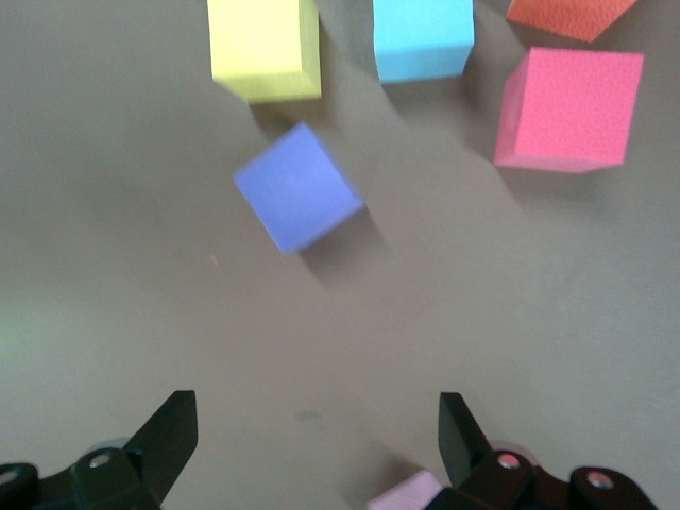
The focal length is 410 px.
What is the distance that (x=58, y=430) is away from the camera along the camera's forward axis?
0.387 meters

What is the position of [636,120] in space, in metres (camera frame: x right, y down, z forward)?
(0.204, -0.097, 0.284)

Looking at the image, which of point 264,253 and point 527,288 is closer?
point 527,288

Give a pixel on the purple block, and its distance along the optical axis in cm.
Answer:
[298,186], 26.4 cm

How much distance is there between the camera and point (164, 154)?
0.339m

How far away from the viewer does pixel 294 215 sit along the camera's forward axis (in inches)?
10.49

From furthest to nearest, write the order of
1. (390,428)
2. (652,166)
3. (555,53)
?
(390,428), (652,166), (555,53)

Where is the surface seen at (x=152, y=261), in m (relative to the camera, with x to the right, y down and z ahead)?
(-0.164, 0.002, 0.351)

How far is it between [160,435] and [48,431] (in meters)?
0.368

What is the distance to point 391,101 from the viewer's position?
12.07 inches

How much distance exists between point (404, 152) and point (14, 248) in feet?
1.176

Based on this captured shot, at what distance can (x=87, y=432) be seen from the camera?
1.252ft

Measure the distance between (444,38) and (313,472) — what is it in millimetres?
342

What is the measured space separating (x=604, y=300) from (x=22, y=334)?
0.499 m

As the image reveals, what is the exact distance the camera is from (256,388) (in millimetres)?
349

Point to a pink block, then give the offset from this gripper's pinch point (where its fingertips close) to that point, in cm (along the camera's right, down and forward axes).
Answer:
(408, 490), offset (6.4, 12.7, 17.1)

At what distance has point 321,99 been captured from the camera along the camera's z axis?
31.4 cm

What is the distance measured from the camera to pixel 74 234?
36.1 centimetres

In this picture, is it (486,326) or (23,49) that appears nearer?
(486,326)
